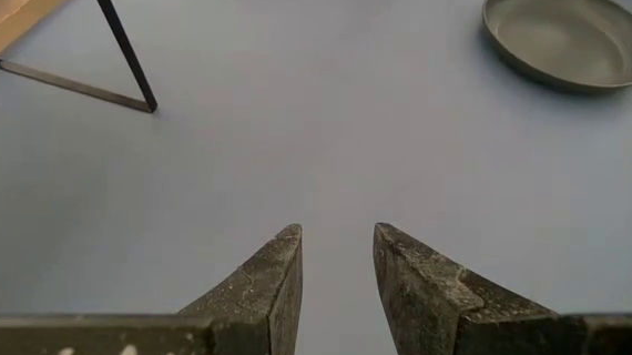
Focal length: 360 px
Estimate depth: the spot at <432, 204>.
Maybe 313mm.
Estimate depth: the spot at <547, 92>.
Maybe 398mm.
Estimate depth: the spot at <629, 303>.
Maybe 278mm.
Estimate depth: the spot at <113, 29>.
Maybe 269mm.
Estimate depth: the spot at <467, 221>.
Maybe 306mm.
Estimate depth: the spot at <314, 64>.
Maybe 399mm.
